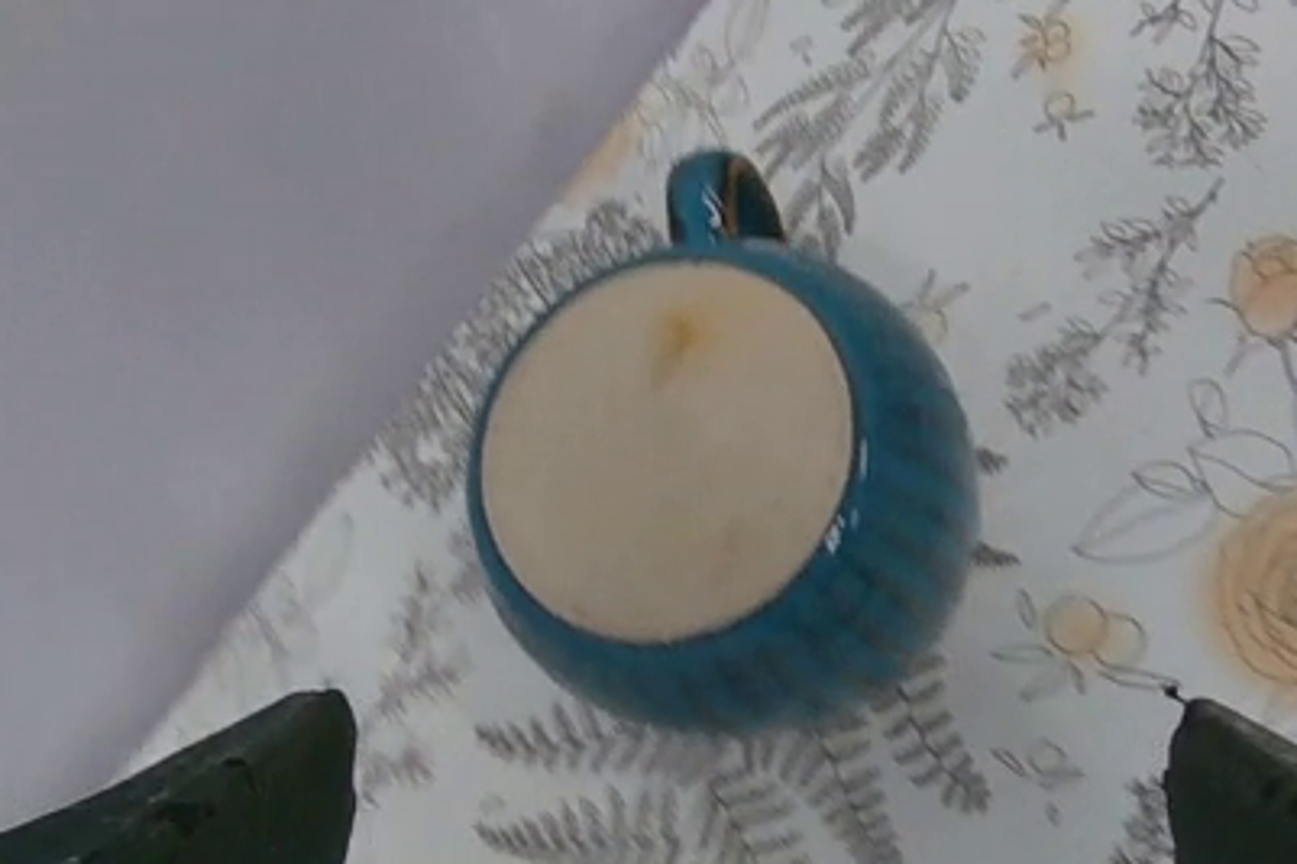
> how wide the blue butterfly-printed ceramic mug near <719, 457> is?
3.2 in
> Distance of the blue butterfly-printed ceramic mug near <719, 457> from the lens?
8.4 in
